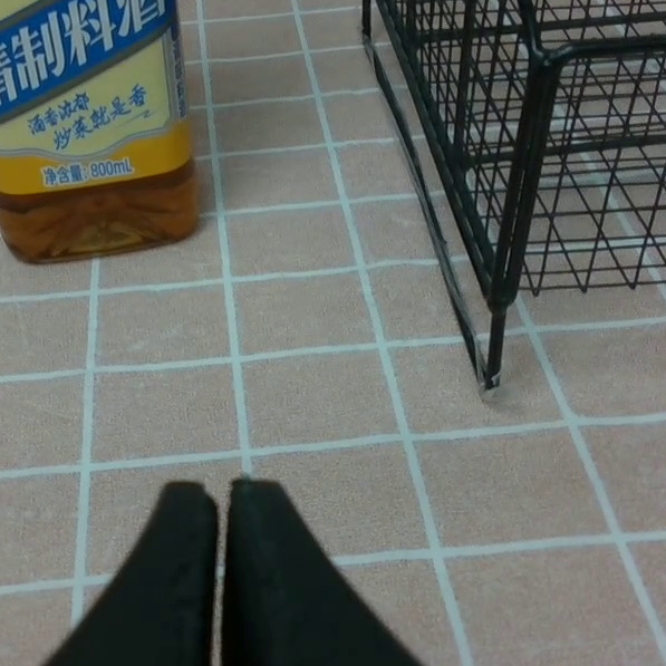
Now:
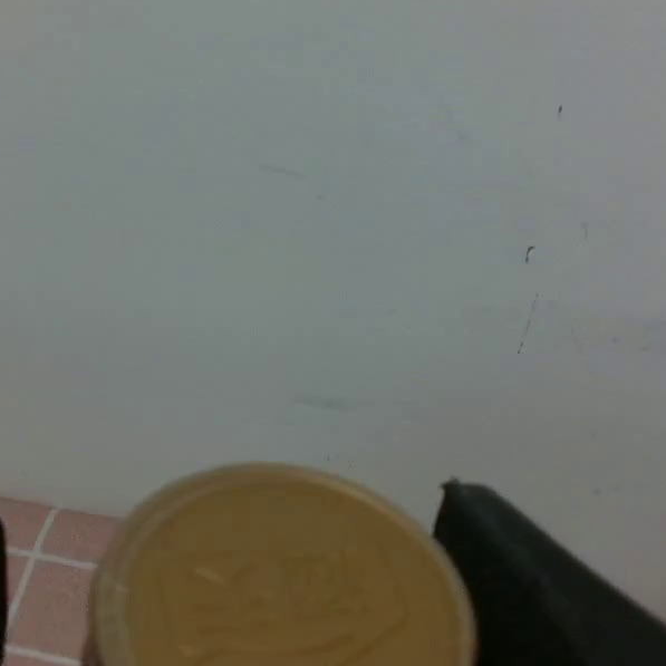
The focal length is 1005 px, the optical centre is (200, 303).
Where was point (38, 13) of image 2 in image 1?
out of view
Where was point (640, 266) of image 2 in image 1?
out of view
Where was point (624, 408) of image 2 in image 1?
out of view
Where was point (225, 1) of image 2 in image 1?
out of view
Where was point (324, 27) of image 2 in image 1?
out of view
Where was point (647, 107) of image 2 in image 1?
out of view
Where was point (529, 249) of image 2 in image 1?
out of view
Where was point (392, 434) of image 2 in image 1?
out of view
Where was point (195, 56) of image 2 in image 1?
out of view
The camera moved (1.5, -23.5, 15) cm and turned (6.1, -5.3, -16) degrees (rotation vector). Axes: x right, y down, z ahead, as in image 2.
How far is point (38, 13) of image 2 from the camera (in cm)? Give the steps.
In image 1: out of view, so can't triangulate
Depth by eye ≈ 30.4 cm
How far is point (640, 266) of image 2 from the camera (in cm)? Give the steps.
In image 1: out of view, so can't triangulate
Depth by eye ≈ 31.6 cm
